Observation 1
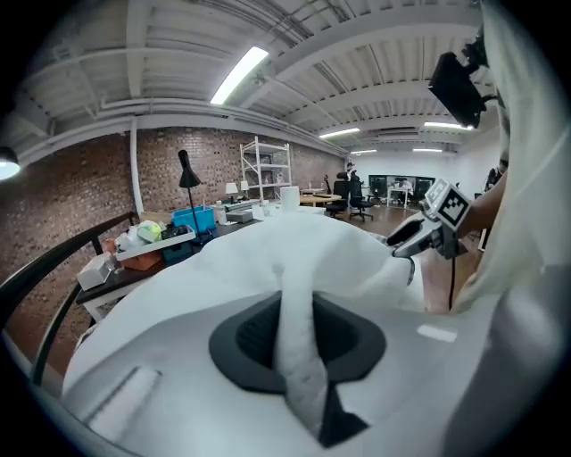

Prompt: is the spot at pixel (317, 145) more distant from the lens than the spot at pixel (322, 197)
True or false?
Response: true

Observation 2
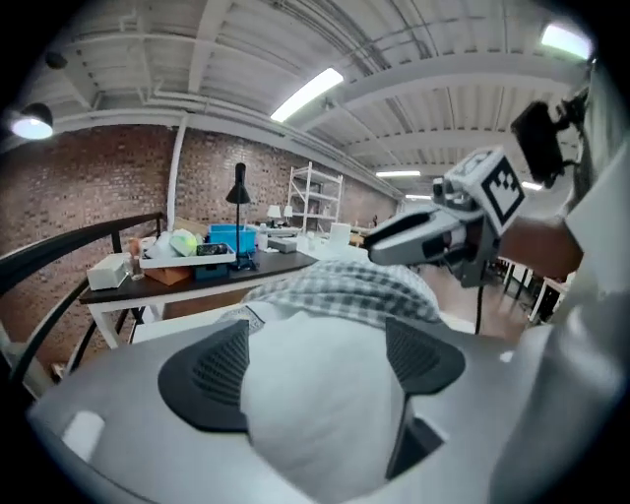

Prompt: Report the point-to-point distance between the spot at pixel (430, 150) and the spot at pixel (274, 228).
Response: roughly 3.92 meters

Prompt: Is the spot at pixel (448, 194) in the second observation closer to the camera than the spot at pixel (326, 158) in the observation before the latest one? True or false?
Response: true

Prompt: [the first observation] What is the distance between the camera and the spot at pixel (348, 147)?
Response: roughly 5.34 meters

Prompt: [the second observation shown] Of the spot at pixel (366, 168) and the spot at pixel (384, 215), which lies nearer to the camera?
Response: the spot at pixel (366, 168)

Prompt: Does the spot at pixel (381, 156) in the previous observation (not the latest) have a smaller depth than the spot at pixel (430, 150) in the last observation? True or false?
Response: false

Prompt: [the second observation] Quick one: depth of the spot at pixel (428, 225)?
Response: roughly 0.14 meters

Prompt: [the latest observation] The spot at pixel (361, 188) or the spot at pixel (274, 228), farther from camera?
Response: the spot at pixel (361, 188)

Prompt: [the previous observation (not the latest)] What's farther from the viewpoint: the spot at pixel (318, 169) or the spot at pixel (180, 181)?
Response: the spot at pixel (318, 169)

